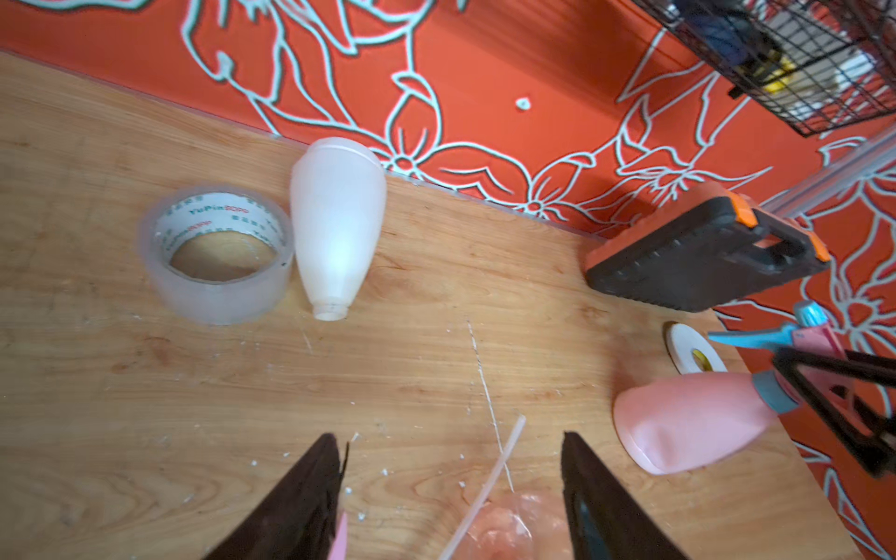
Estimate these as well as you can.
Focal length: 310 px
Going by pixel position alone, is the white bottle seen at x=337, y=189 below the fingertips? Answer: no
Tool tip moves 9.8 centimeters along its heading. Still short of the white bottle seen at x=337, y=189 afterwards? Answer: yes
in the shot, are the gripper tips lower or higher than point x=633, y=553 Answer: higher
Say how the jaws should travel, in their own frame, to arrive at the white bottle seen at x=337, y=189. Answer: 3.8 inches to the left, 1.1 inches up, 7.8 inches forward
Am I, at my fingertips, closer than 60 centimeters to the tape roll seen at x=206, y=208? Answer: yes
